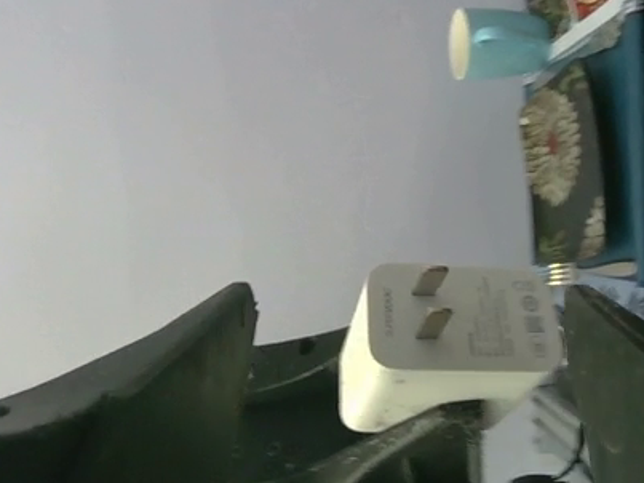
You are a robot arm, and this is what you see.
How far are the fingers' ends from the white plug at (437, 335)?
About 2.0 centimetres from the white plug at (437, 335).
